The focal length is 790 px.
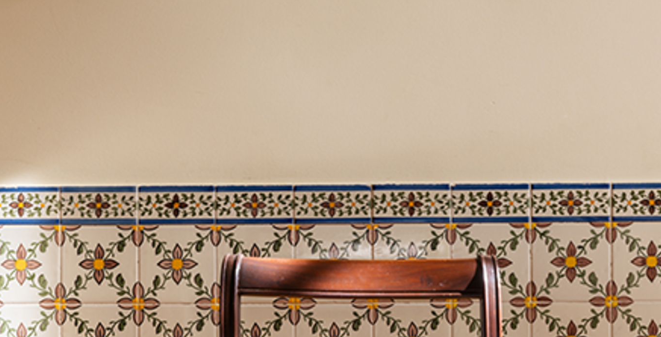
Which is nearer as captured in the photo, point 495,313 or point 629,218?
point 495,313

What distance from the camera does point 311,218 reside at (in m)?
1.78

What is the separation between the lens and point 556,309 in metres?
1.76

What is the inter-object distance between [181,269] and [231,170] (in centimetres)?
25

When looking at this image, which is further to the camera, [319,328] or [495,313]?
[319,328]

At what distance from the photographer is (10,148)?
1817mm

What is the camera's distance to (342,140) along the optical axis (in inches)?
70.1

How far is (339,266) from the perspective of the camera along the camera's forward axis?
4.21 ft

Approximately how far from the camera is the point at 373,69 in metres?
1.77

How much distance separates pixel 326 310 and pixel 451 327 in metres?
0.28

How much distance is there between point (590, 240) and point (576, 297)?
0.13 m

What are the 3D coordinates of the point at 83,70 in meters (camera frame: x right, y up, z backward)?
(-0.56, 0.22, -1.80)

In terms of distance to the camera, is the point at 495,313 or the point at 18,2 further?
the point at 18,2

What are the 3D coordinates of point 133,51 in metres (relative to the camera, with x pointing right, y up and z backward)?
(-0.44, 0.27, -1.79)

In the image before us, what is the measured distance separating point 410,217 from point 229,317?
2.09 ft

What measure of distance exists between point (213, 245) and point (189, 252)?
0.18ft

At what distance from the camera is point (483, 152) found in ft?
5.79

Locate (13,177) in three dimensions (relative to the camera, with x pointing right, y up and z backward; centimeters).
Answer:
(-72, -2, -182)

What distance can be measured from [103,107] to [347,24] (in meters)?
0.58

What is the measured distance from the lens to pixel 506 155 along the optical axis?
1.76 metres

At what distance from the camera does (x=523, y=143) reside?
69.3 inches
